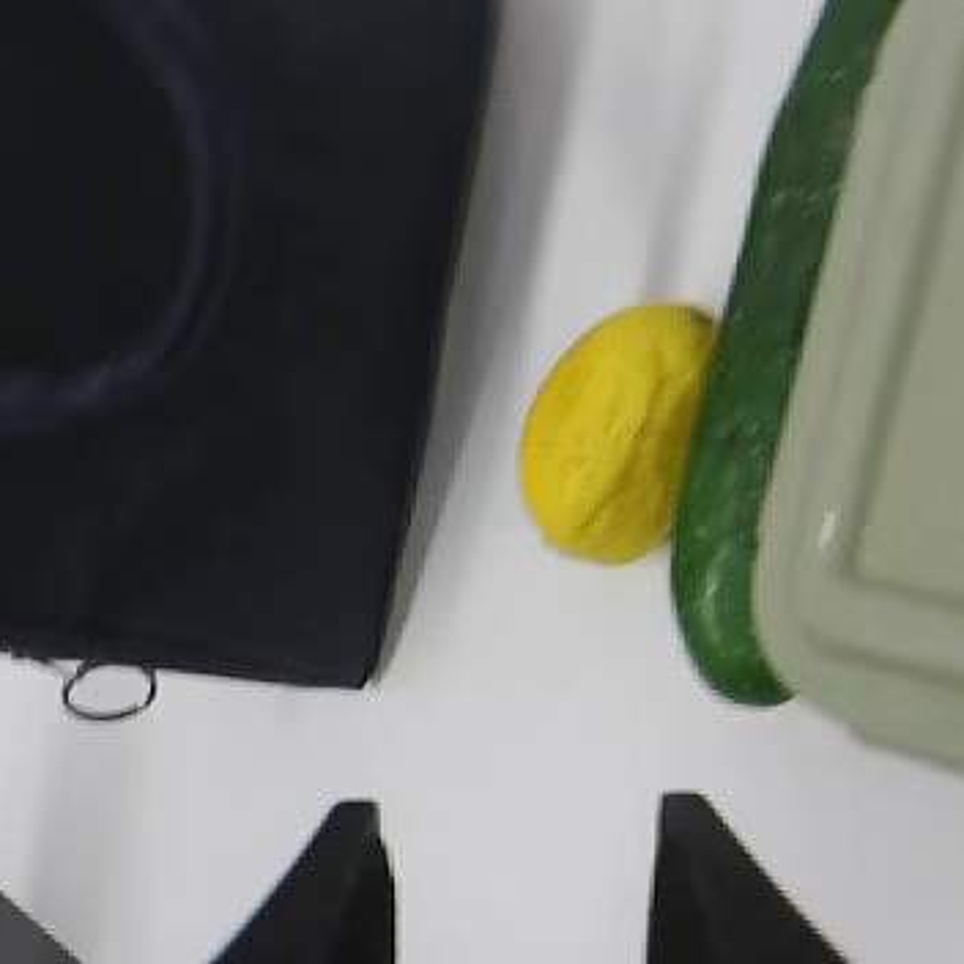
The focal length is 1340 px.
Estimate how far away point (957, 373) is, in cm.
23.5
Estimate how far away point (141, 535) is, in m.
0.381
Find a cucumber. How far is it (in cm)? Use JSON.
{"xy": [817, 124], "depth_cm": 28.9}
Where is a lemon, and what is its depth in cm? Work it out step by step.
Pixel: (614, 412)
Opposite edges: (582, 557), (638, 309)
Size in pixels = sqrt((638 - 582)^2 + (557 - 309)^2) = 254 px
Real size ≈ 6.3 cm
Distance from the camera = focal length * real size / size in pixels = 1340 * 6.3 / 254 = 33.2 cm
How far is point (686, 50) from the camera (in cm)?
37.7
